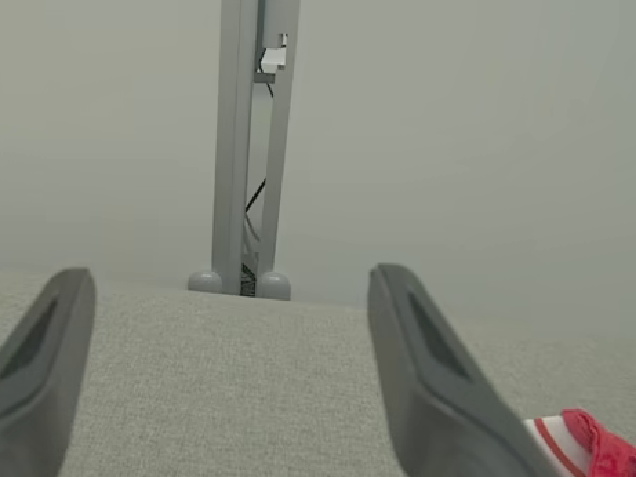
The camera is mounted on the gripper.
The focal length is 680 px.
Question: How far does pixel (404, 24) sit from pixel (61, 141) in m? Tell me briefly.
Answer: They're about 0.364 meters apart.

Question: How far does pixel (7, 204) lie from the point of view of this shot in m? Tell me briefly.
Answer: Roughly 0.709 meters.

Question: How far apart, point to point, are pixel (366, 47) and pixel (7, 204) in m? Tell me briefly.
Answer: It's about 0.414 meters.

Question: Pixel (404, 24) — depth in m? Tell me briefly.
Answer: It's roughly 0.657 meters from the lens.

